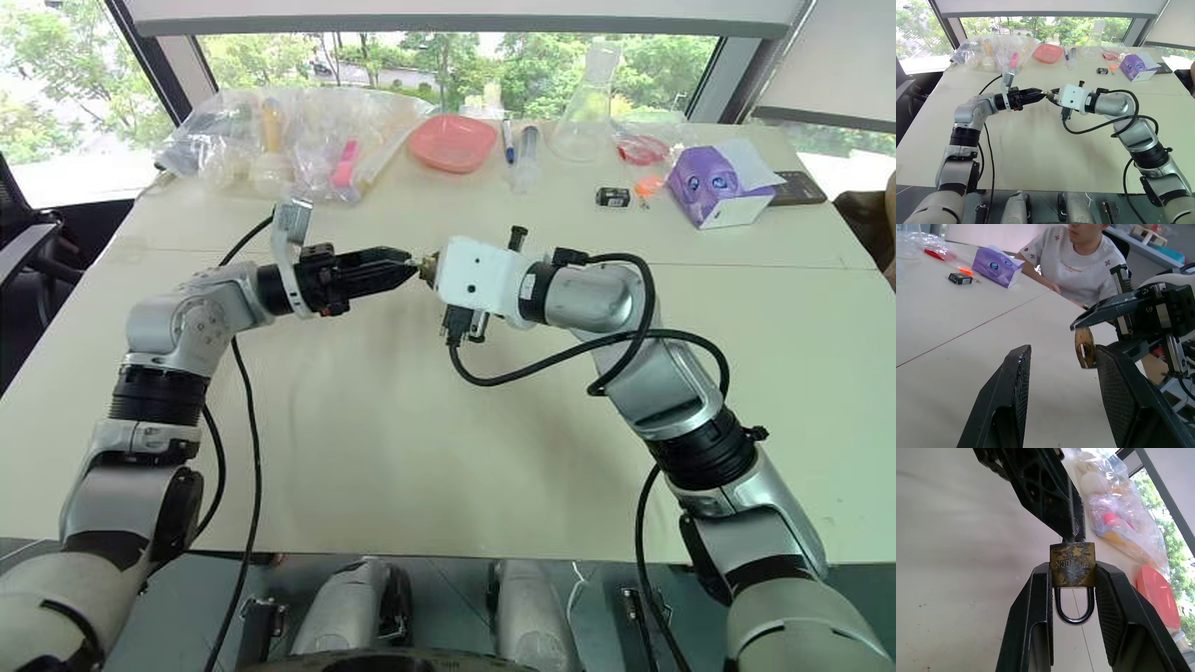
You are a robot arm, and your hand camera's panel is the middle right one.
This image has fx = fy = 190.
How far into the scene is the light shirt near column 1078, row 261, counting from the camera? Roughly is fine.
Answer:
~89 cm
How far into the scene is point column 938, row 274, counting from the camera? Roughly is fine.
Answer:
~41 cm
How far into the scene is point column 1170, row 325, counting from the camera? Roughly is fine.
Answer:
~14 cm
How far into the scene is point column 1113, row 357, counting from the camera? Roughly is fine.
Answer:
~8 cm
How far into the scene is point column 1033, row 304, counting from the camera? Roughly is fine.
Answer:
~52 cm
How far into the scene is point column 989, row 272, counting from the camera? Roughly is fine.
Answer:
~51 cm
